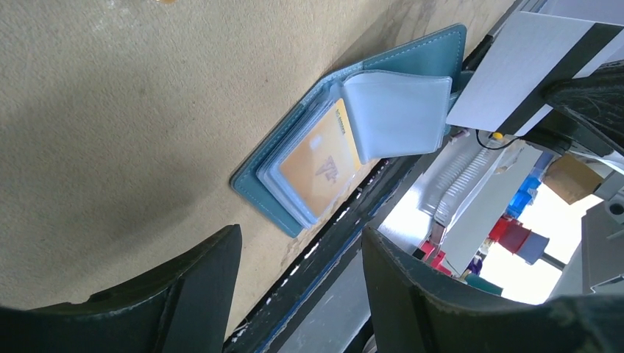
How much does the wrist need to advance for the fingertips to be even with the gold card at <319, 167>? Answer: Around 0.058 metres to go.
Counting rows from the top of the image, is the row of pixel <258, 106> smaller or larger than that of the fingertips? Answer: The row number is smaller for pixel <258, 106>.
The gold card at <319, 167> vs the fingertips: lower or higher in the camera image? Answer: The gold card at <319, 167> is higher in the camera image.
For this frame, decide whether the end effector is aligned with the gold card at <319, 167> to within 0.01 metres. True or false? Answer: false
